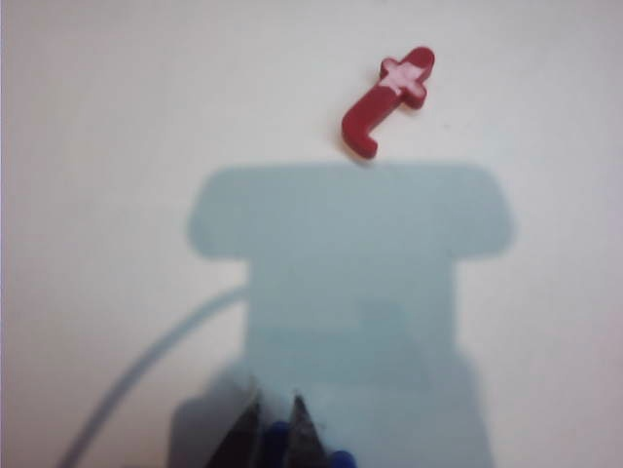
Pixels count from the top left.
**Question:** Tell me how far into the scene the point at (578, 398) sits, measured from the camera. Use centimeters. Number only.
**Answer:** 10.6

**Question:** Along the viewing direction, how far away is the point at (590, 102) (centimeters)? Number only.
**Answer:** 11.4

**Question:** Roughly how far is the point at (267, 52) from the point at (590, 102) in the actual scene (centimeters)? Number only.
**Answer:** 8.6

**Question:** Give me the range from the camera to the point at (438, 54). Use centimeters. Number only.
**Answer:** 11.9

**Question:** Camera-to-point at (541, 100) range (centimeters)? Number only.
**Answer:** 11.5

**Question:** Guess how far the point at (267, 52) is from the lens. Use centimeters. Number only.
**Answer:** 12.3

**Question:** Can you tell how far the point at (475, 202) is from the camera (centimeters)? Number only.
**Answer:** 11.3

